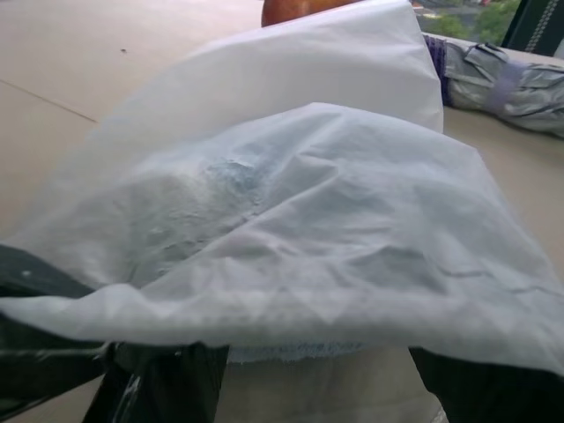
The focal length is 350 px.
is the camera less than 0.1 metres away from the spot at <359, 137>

yes

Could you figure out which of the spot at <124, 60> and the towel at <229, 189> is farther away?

The spot at <124, 60>, by depth.

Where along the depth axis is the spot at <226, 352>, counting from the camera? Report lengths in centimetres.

I'd estimate 7.7 centimetres.

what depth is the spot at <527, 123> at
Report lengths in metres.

Its depth is about 0.255 metres.

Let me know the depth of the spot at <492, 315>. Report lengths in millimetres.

64 millimetres, roughly.

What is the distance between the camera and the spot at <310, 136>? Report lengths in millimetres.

86 millimetres, roughly.

